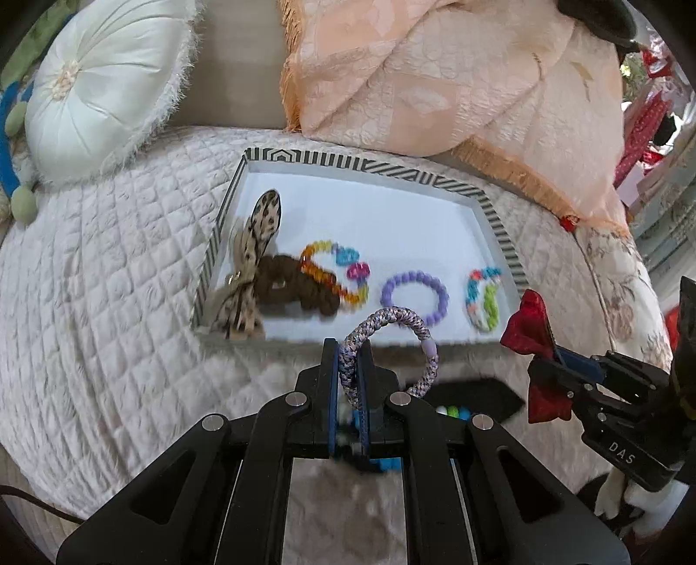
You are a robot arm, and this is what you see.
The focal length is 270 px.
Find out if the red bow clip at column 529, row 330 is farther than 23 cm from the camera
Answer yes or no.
no
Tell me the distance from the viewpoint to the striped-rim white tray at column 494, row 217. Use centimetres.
31.6 cm
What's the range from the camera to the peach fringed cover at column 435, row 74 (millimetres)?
289 mm
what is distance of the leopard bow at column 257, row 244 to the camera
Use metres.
0.213 m
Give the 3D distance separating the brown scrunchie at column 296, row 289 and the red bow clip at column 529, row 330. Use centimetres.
17.1 cm
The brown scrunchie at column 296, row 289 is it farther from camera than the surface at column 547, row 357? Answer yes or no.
yes
